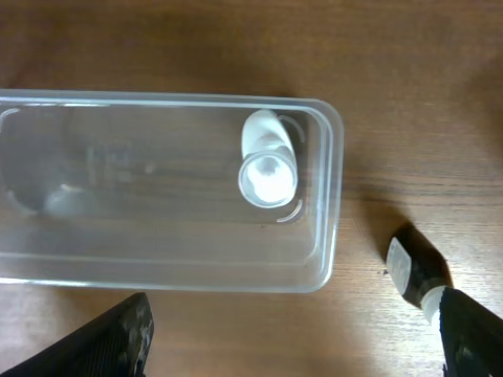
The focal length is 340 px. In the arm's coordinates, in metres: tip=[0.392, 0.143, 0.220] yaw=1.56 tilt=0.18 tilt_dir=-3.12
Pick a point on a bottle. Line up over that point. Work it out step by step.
Bottle: pixel (268, 171)
Where the gripper would land: (285, 198)
Offset right in the picture ≈ -0.009 m
Offset up in the picture ≈ 0.019 m
Picture right, in the arm's axes = (cos(yaw), sin(yaw)) = (cos(1.56), sin(1.56)) = (0.011, 1.000)
Picture up, in the arm's axes = (-sin(yaw), cos(yaw)) = (-1.000, 0.011)
Move = offset right × picture right + offset up × picture up = -0.009 × (0.011, 1.000) + 0.019 × (-1.000, 0.011) = (-0.019, -0.009) m
Target = tip + move = (0.392, 0.143) + (-0.019, -0.009) = (0.373, 0.134) m
Length of the move = √((-0.019)² + (-0.009)²) = 0.021 m
Lined up before the move (within 0.02 m)? 0.021 ≥ 0.02, so no
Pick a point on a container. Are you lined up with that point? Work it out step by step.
Container: pixel (75, 251)
Where the gripper would land: (285, 198)
Offset right in the picture ≈ -0.214 m
Offset up in the picture ≈ -0.094 m
Picture right, in the arm's axes = (cos(yaw), sin(yaw)) = (cos(1.56), sin(1.56)) = (0.011, 1.000)
Picture up, in the arm's axes = (-sin(yaw), cos(yaw)) = (-1.000, 0.011)
Move = offset right × picture right + offset up × picture up = -0.214 × (0.011, 1.000) + (-0.094) × (-1.000, 0.011) = (0.092, -0.215) m
Target = tip + move = (0.392, 0.143) + (0.092, -0.215) = (0.484, -0.072) m
Length of the move = √(0.092² + (-0.215)²) = 0.234 m
Lined up (within 0.02 m)? 0.234 ≥ 0.02, so no
